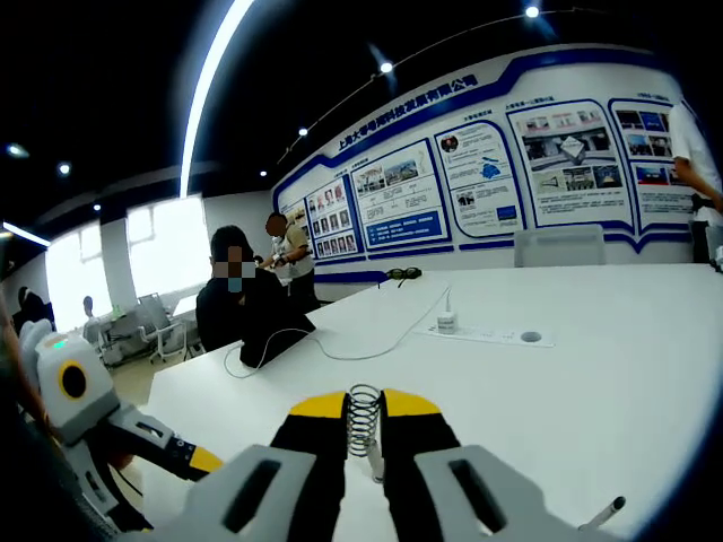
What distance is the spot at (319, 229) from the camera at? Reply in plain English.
It's about 3.67 m away.
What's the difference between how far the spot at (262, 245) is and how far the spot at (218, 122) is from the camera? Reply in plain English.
2.27 m behind.
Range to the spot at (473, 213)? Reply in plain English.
Somewhere near 1.95 m.
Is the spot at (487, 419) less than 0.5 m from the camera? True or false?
True.
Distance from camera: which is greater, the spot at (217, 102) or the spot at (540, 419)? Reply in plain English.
The spot at (217, 102) is the more distant one.
